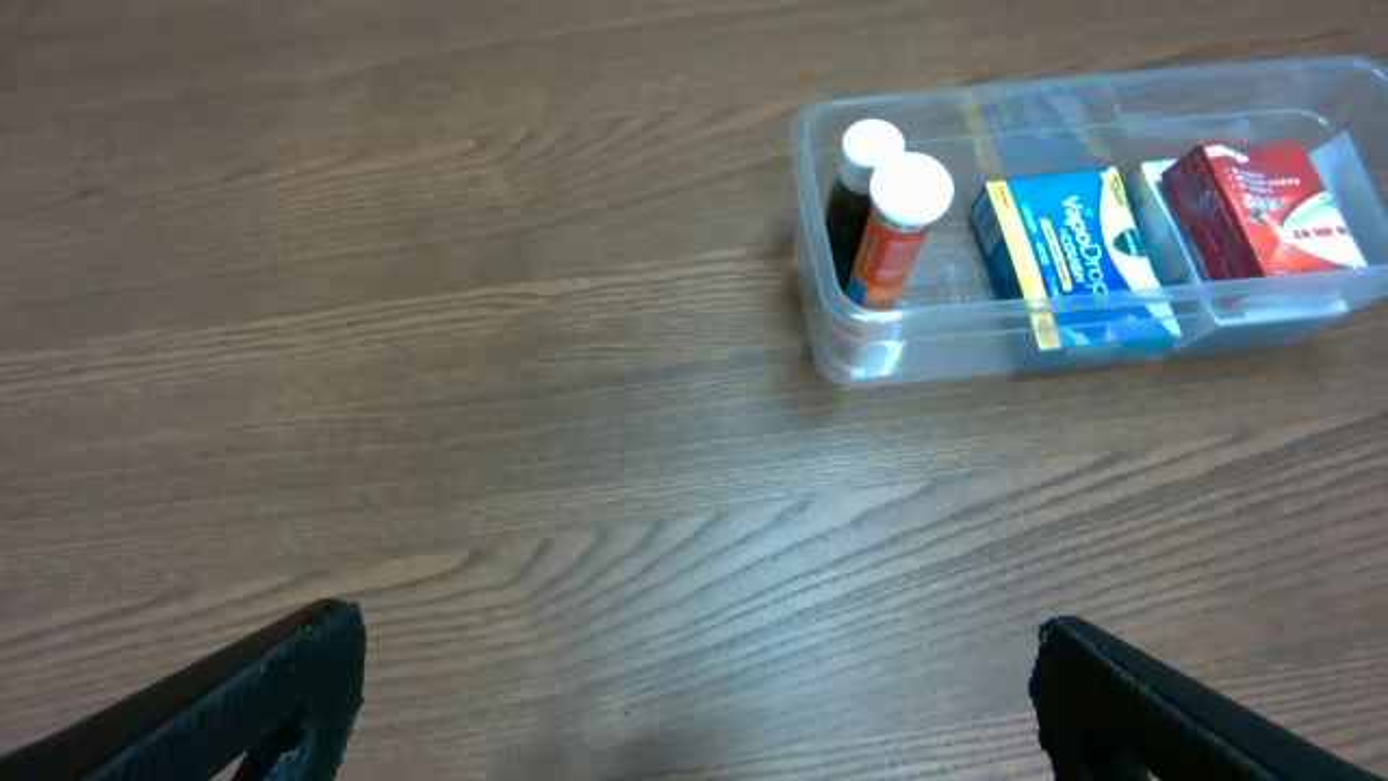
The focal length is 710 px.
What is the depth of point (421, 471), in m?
0.393
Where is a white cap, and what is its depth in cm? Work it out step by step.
Location: (914, 183)
Opposite edges: (870, 189), (953, 189)
Size in pixels = 953 - 870 = 83 px
Real size ~ 3.4 cm
Distance from the camera = focal length * real size / size in pixels = 710 * 3.4 / 83 = 29.1 cm
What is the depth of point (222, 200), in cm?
46.8
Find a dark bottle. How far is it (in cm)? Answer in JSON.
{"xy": [875, 142], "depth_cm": 33.2}
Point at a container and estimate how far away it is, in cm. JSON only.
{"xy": [1024, 129], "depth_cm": 38.8}
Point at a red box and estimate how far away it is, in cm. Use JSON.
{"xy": [1250, 202], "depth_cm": 35.8}
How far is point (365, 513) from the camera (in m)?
0.384
